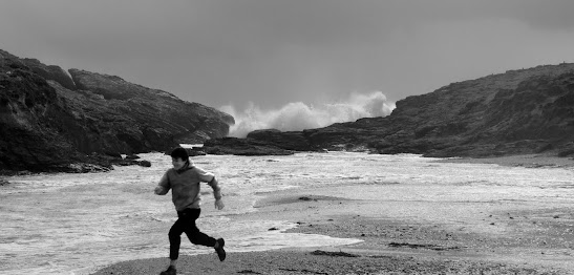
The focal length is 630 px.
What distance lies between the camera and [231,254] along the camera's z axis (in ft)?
38.0

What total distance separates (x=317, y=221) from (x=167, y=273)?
28.5 feet

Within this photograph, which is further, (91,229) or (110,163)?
(110,163)

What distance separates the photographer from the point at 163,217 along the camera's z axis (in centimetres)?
1982

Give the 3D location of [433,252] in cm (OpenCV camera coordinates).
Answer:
(279, 218, 1194)

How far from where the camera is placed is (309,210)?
69.0ft

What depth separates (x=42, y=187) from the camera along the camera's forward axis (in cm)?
3395

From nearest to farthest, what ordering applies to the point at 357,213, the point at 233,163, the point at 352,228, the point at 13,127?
the point at 352,228
the point at 357,213
the point at 13,127
the point at 233,163

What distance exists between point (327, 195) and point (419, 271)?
17.7 meters

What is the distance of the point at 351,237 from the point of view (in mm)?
14181

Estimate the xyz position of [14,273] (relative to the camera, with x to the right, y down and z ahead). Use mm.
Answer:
(-4472, 2230, 10533)

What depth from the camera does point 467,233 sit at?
14.5 metres

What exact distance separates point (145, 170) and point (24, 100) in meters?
11.1

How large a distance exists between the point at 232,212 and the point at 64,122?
4444cm

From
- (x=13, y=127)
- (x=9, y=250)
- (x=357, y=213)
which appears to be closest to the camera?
(x=9, y=250)

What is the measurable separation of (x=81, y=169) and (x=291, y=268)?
4139 centimetres

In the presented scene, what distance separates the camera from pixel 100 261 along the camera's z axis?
11460 mm

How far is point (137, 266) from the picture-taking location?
1039cm

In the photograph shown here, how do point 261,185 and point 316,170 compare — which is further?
point 316,170

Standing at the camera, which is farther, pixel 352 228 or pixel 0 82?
pixel 0 82

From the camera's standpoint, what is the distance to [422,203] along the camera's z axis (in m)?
22.7

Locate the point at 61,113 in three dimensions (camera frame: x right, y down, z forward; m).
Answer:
(-21.22, -2.22, 60.49)

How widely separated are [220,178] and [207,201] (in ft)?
61.3
